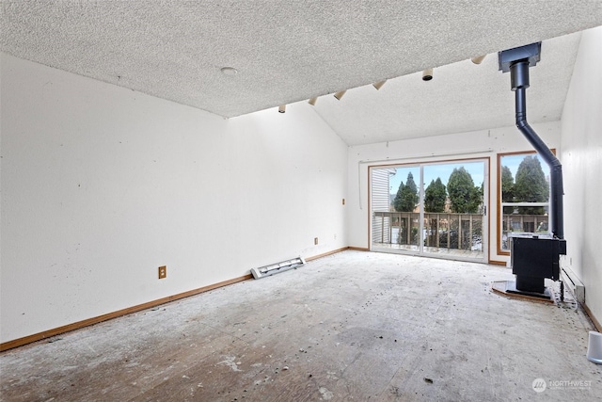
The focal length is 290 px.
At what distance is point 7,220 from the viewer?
223cm

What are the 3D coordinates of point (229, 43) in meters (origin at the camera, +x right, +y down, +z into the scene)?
(-0.50, -1.10, 2.05)

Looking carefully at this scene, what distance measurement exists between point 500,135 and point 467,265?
2.19 m

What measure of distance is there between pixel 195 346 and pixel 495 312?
2788 mm

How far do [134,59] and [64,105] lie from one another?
81cm

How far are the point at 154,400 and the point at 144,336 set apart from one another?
91 cm

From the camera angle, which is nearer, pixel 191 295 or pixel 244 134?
pixel 191 295

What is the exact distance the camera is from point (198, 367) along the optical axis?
1.98 metres

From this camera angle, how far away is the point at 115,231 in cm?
282

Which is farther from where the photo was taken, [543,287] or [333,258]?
[333,258]

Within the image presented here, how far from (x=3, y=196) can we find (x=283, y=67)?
2.36 metres

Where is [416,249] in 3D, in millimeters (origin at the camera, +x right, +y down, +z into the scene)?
(2281, 968, 5809)

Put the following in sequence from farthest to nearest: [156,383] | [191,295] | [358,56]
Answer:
[191,295] > [358,56] > [156,383]

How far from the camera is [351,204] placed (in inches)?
255

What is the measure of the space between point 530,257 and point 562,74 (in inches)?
87.4

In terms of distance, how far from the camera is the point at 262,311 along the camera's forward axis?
2969 mm

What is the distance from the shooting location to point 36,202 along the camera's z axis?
7.75ft

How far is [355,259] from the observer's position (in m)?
5.43

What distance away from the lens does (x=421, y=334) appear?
2.42 m

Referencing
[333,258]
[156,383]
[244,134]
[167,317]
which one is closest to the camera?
[156,383]

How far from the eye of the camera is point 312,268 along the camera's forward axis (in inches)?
187

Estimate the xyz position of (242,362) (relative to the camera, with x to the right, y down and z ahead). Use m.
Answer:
(-0.41, 1.12, 2.03)

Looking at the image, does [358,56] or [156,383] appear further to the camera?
[358,56]
